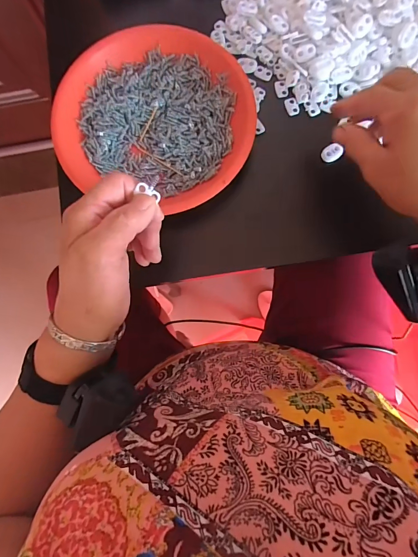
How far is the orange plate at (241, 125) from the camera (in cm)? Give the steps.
Opposite edges: (51, 119), (256, 119)
True size ≈ 20.6 cm
Size in the image = 256 − 51 = 205 px
Focal length ≈ 330 px
Depth = focal length × true size ÷ size in the image = 330 × 20.6 ÷ 205 = 33.2 cm
